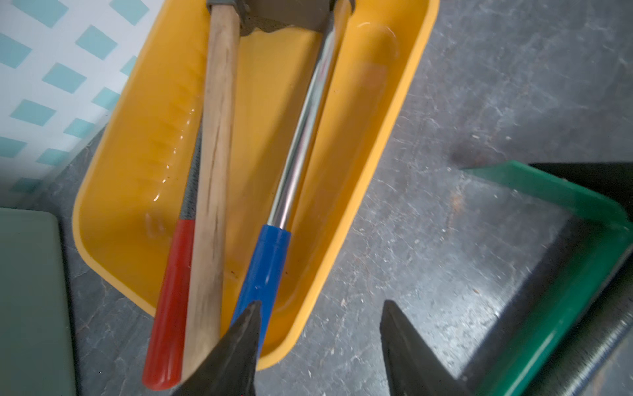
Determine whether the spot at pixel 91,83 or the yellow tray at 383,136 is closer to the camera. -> the yellow tray at 383,136
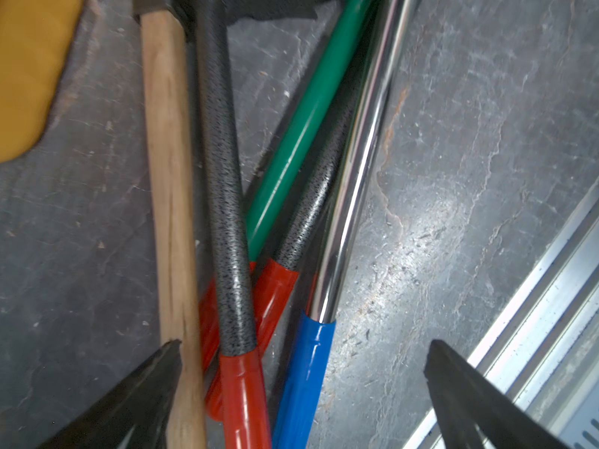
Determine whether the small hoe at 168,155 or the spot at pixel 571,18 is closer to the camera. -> the small hoe at 168,155
